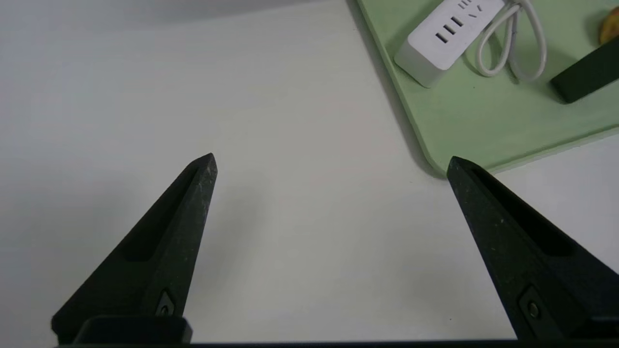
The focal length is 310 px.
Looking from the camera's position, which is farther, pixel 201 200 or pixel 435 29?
pixel 435 29

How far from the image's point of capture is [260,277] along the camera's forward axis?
0.789 ft

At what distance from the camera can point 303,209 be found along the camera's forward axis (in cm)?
26.0

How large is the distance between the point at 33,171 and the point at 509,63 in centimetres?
45.2

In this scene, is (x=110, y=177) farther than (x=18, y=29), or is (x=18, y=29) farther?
(x=18, y=29)

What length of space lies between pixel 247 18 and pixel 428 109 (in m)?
0.20

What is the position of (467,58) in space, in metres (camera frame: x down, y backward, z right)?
(-0.123, -0.324, 0.166)

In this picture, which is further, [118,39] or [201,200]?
[118,39]

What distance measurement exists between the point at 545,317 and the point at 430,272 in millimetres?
195

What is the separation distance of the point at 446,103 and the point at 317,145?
0.14 metres

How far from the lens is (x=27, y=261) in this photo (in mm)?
223

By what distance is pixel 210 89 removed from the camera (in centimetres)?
27.9

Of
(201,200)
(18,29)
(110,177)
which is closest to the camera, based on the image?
(201,200)

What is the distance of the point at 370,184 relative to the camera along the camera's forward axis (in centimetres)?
27.3

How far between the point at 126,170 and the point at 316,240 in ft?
0.54

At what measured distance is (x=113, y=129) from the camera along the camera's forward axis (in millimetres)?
258

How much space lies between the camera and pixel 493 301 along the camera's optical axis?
25.8cm

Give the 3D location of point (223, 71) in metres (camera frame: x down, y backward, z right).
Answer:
(-0.096, -0.286, -0.079)

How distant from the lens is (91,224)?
0.24 m

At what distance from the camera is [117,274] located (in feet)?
0.23

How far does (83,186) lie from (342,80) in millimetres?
238

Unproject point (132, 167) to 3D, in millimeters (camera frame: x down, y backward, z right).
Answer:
(-7, -251, -143)

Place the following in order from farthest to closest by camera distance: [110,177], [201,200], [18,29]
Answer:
1. [18,29]
2. [110,177]
3. [201,200]
